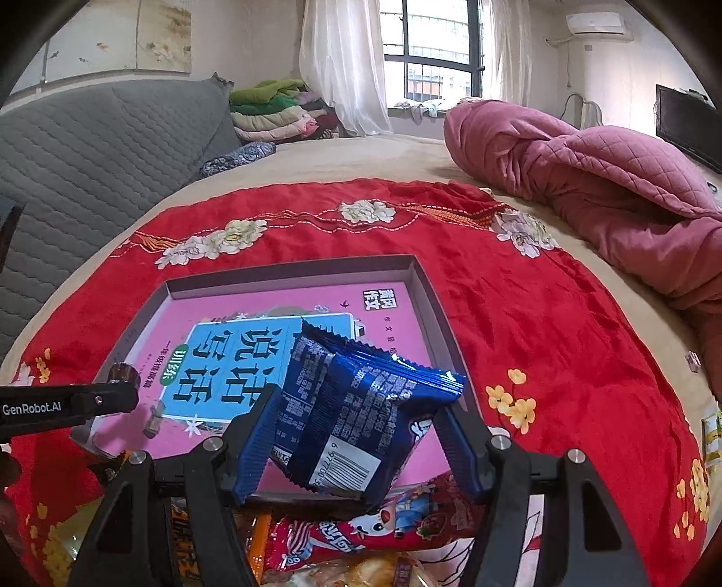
- Distance of the point at (487, 477) from the lens? No need to be exact. Tell me briefly.
- Estimated at 62 mm.
- Depth estimate for the point at (346, 410), please. No need to be exact. Tell me briefly.
- Approximately 95 mm.
- Find which of the point at (372, 486) and the point at (183, 366) lies farther from the camera. Answer in a sentence.
- My answer is the point at (183, 366).
- From the point at (207, 229), how far is the point at (372, 486)? No need to be exact. Tell me briefly.
- Somewhere around 512 mm.
- Is the point at (207, 229) or the point at (410, 479) the nearer one? Tell me briefly.
- Closer: the point at (410, 479)
- Let me know the depth of the point at (400, 96). No need to be exact. Tell me briefly.
- 2413 mm from the camera.
